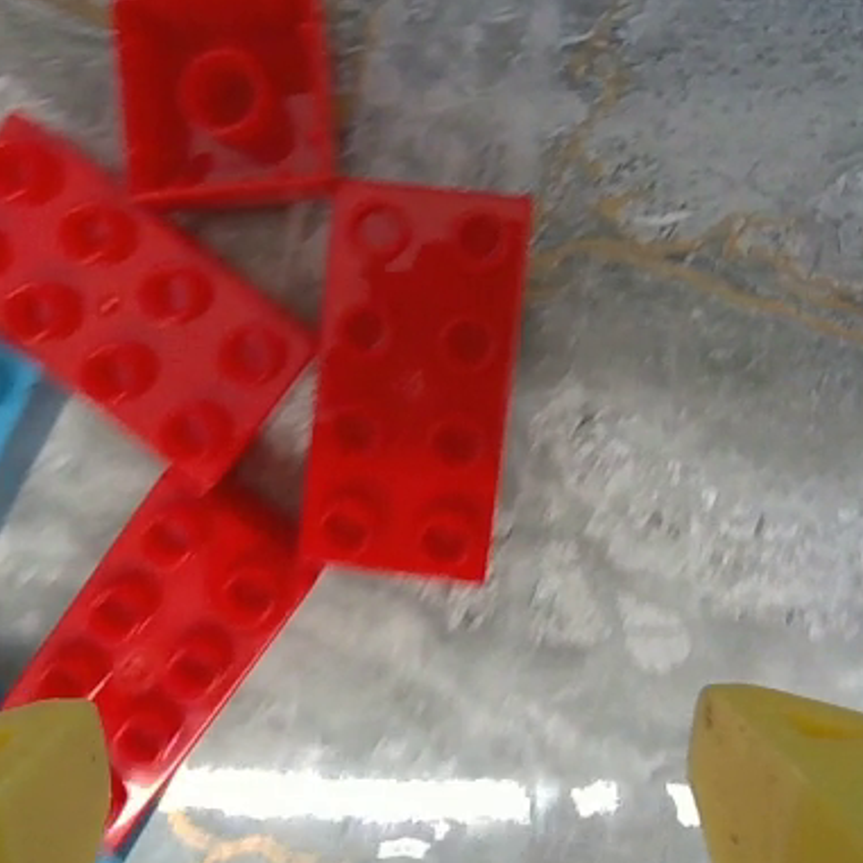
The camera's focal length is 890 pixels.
the depth at the red brick? Reply in plain English. Maybe 5.5 in.
is the red brick thinner than 0.5 in across
(yes/no) no
Length of the red brick (longest side)? Reply in plain English. I'd put the red brick at 2.4 in.
